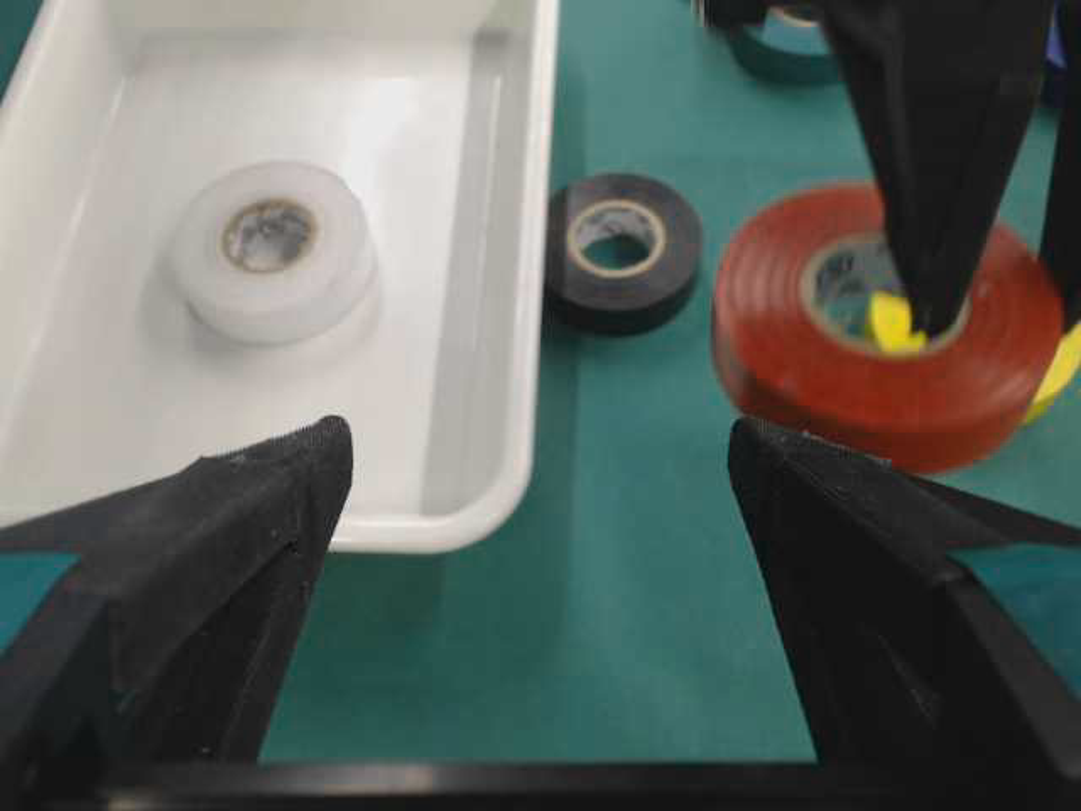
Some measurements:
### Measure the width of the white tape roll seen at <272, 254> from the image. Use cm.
7.4 centimetres

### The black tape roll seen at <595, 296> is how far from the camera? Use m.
0.402 metres

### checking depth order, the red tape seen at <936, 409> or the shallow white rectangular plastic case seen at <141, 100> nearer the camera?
the red tape

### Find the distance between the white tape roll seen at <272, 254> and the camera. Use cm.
42.8 centimetres

